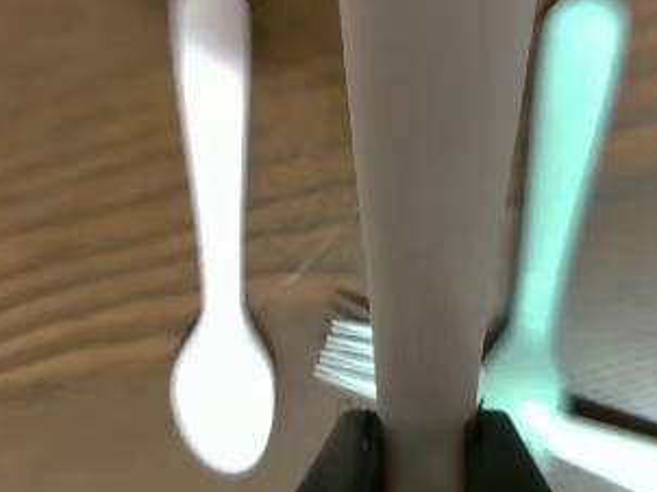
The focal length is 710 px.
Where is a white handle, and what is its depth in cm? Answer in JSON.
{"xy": [207, 9], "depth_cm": 21.5}
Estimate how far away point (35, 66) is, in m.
0.224
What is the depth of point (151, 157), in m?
0.226
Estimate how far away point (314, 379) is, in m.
0.233
